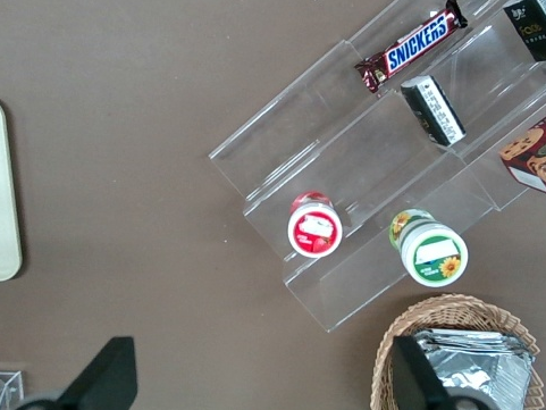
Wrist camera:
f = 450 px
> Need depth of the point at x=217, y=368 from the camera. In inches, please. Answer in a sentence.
The distance from the camera to the point at x=217, y=368 is 26.0 inches.
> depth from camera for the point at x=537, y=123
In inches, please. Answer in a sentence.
From where the picture was taken, the point at x=537, y=123 is about 17.6 inches away.
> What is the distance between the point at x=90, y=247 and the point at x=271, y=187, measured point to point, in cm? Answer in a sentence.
The real-world distance between the point at x=90, y=247 and the point at x=271, y=187 is approximately 26.1 centimeters.
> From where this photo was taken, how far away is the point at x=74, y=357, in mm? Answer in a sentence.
In this image, the depth of the point at x=74, y=357 is roughly 678 millimeters.
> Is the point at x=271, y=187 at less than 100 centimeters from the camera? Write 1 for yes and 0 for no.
1
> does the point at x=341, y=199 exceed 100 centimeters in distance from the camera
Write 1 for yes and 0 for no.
0
